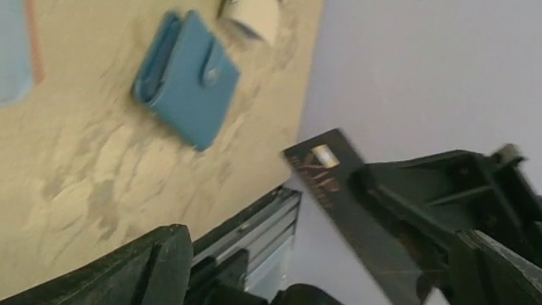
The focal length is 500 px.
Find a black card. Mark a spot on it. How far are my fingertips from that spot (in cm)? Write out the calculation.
Where the fingertips would meet: pixel (318, 233), depth ≈ 14.8 cm
Black card: pixel (324, 159), depth ≈ 24.1 cm
Ahead = object depth − fingertip depth = 24.1 − 14.8 = 9.3 cm
Right of the fingertips ≈ -0.2 cm
Down from the fingertips ≈ -2.0 cm
Distance = √(ahead² + right² + down²) = √(9.3² + (-0.2)² + (-2.0)²) = 9.5 cm
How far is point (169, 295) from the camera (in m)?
0.129
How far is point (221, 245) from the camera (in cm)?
54.9
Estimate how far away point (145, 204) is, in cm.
38.6
